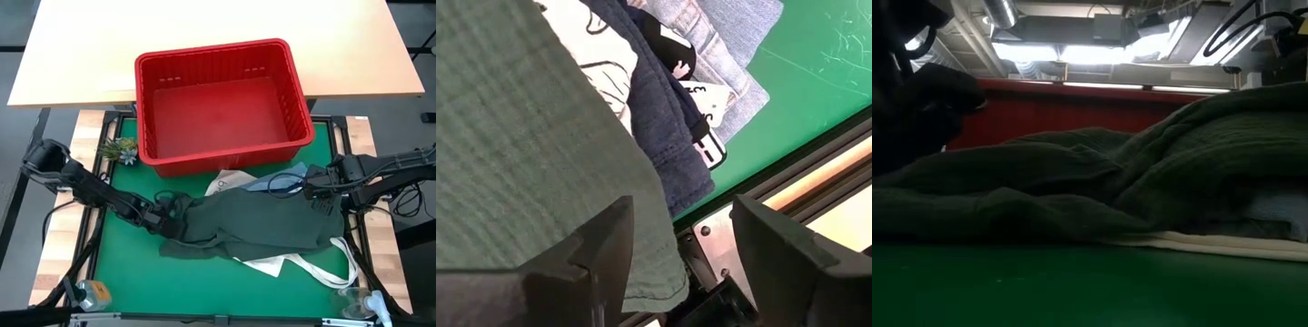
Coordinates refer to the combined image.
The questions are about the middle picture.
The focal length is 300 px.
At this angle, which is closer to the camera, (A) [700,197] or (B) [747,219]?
(B) [747,219]

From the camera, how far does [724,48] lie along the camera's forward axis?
20.2 centimetres

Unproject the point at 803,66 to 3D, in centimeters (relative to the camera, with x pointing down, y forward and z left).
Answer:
(-8.9, 26.8, -13.8)

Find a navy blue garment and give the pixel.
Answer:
(665, 136)

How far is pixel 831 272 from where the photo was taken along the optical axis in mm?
57

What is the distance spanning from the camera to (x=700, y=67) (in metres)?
0.191

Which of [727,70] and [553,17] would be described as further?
[727,70]

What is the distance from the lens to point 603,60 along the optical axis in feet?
0.459

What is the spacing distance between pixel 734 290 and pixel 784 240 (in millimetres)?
138

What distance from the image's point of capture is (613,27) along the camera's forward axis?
5.69 inches

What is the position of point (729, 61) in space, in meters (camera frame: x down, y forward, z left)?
(-0.071, 0.203, -0.052)

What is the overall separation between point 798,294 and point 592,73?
0.392ft

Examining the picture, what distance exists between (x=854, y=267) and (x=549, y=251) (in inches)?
2.52

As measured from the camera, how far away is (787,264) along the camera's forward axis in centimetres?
7.0

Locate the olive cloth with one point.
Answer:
[484,154]

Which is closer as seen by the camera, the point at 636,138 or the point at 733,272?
the point at 636,138

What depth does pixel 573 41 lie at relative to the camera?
0.134m

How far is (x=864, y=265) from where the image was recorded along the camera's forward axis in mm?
60

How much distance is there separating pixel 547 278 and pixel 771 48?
0.889ft
